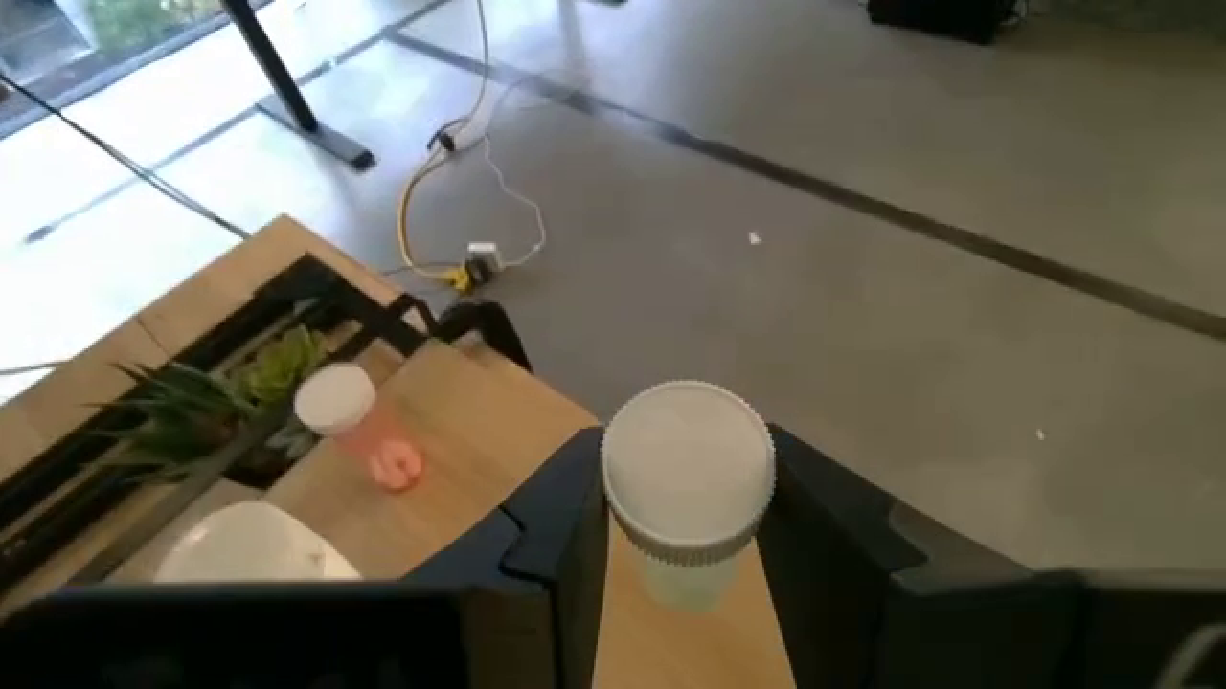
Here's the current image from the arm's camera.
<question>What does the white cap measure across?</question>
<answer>0.024 metres.</answer>
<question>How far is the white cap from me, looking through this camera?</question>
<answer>0.089 metres.</answer>
